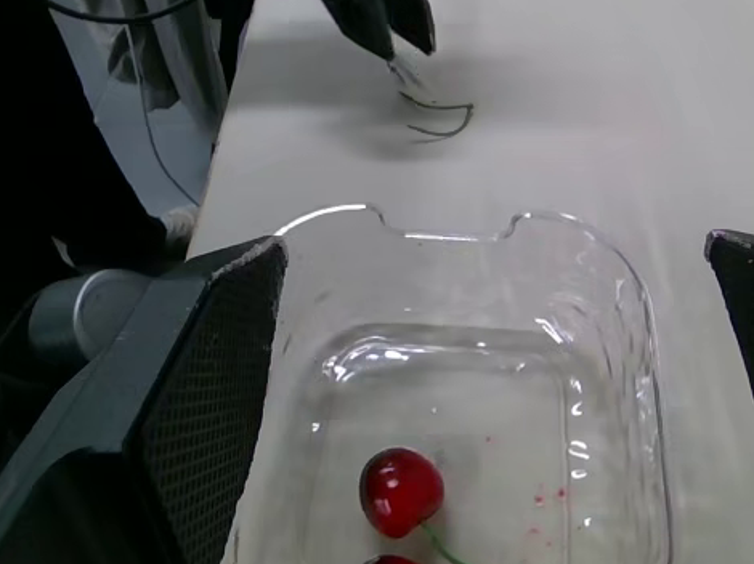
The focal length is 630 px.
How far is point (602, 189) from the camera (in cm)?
34.3
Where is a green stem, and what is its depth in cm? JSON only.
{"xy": [437, 543], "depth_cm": 23.6}
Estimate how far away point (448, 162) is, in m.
0.36
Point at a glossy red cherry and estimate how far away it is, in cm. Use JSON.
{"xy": [401, 484], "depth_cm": 22.9}
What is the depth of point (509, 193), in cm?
34.5
